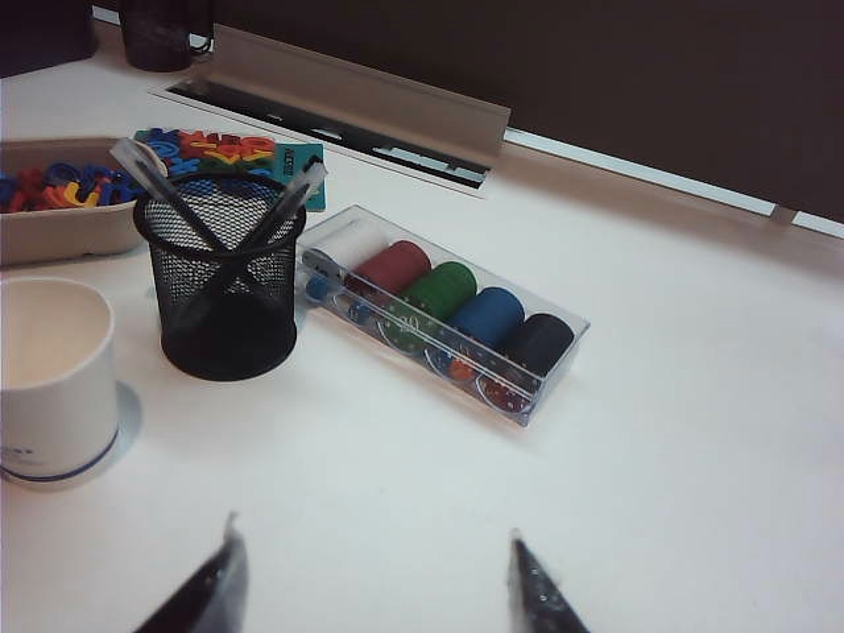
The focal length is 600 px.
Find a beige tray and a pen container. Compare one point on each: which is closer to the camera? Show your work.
Beige tray: at (54, 234), depth ≈ 40.2 cm
Pen container: at (224, 297), depth ≈ 32.8 cm
Depths: 32.8 < 40.2
Closer to the camera: pen container
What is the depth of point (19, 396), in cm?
23.9
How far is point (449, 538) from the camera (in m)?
0.310
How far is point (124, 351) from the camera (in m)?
0.373
